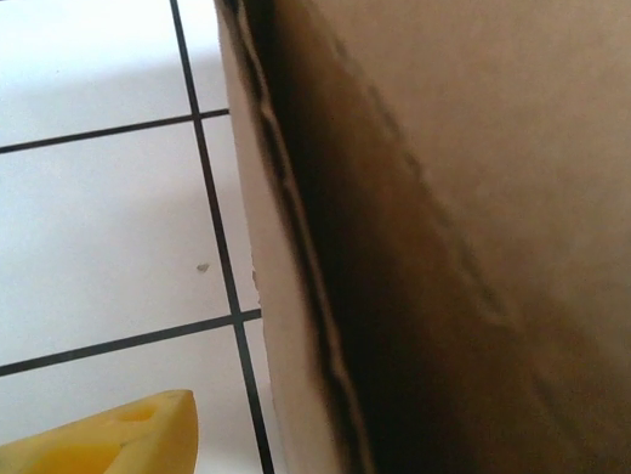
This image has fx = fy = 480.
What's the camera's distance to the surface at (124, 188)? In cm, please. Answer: 20.6 cm
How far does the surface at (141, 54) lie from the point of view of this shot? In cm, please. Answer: 23.8 cm
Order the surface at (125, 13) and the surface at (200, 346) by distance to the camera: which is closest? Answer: the surface at (200, 346)
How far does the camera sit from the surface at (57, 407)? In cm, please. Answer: 16.7 cm
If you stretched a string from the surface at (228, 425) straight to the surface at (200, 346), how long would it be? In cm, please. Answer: 3.1 cm
